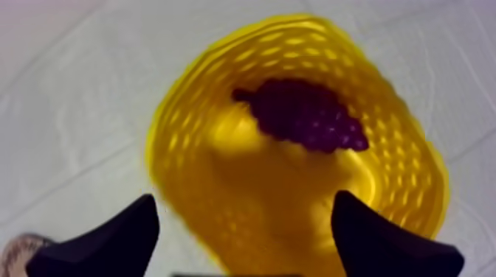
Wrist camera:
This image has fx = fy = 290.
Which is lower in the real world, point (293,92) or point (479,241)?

Point (479,241).

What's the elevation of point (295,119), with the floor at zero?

Roughly 26 mm.

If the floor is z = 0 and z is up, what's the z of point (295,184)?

Roughly 0 mm.

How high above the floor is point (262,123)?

Roughly 18 mm.

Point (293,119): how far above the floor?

Roughly 25 mm.

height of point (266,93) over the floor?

Roughly 23 mm.

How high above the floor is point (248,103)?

Roughly 16 mm.

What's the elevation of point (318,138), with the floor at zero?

Roughly 24 mm.

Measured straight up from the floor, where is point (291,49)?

Roughly 64 mm.

